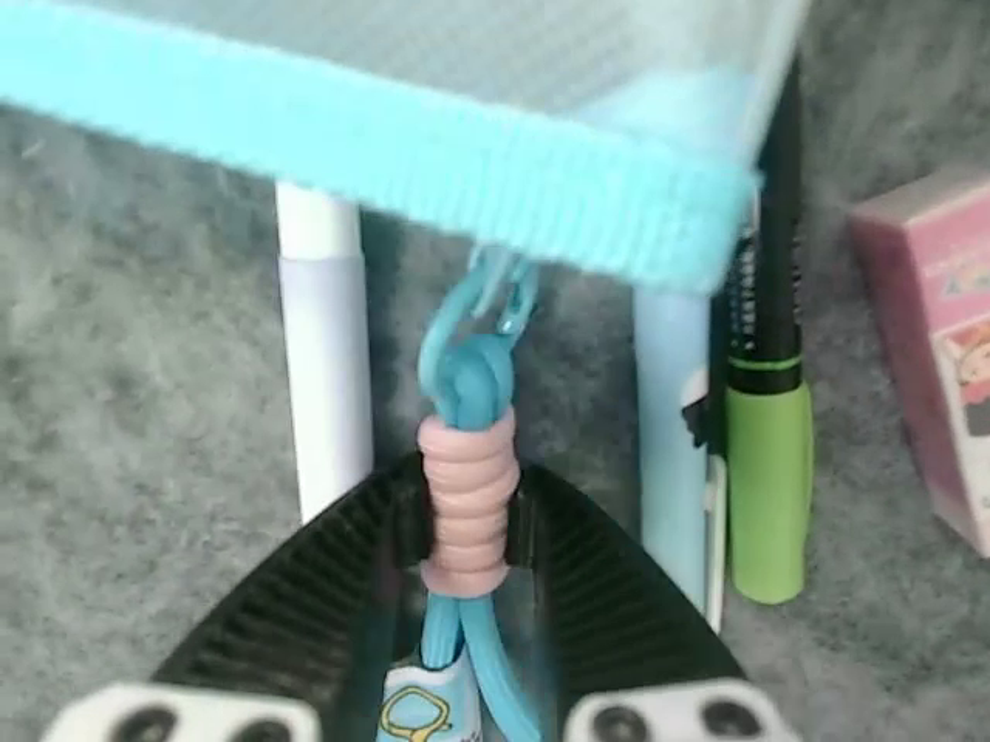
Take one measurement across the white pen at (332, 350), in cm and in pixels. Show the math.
Real size ≈ 1.2 cm
Edges: (287, 353), (368, 348)
Size in the image = √((368 - 287)² + (353 - 348)²) = 81 px
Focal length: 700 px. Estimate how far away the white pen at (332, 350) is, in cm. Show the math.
Distance from the camera = focal length · real size / size in the image = 700 · 1.2 / 81 = 10.4 cm
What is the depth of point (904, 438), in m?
0.119
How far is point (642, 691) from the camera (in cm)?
7.9
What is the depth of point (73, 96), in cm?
6.5
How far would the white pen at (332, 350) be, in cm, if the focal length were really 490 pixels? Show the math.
Distance from the camera = focal length · real size / size in the image = 490 · 1.2 / 81 = 7.3 cm
